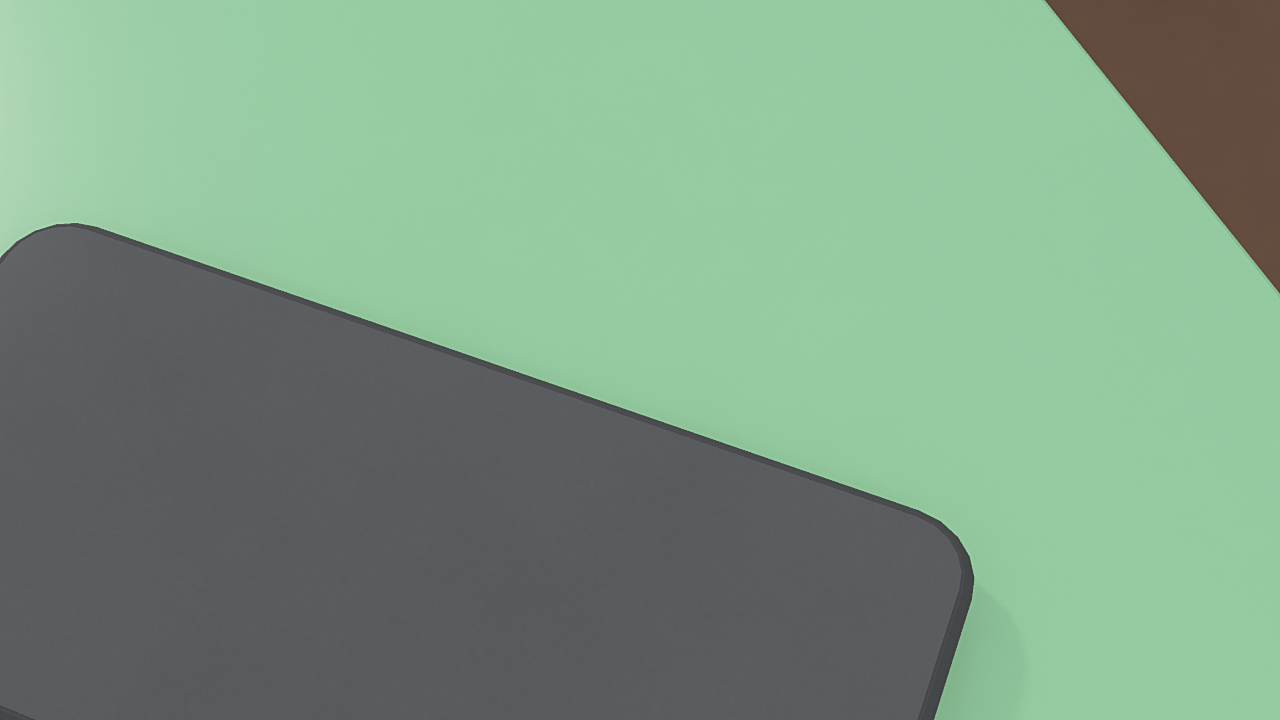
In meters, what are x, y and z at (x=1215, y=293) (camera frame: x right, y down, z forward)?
(0.088, -0.010, 0.250)

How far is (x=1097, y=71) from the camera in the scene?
10.82 inches

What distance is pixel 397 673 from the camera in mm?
206

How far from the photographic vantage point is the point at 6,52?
276 mm

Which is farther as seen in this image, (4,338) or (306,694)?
(4,338)

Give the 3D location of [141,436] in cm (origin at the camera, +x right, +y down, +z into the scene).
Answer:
(-6.9, 1.1, 22.5)

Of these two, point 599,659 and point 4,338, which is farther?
point 4,338

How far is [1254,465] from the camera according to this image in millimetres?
233

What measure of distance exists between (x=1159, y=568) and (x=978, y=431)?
31 millimetres

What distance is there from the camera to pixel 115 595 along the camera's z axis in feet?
0.696

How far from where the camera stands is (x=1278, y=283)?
1283mm

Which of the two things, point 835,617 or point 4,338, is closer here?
point 835,617

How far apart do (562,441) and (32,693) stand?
75 mm

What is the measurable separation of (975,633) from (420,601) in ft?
0.243

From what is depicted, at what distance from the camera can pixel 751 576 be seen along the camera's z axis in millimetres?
214

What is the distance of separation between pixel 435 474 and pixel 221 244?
0.059m

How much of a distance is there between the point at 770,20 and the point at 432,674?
0.435 ft

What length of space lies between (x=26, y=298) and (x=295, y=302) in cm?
3.9

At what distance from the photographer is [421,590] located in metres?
0.213

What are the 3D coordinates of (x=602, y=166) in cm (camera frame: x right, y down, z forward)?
(-0.6, -3.1, 26.3)

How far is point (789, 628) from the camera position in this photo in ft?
0.689
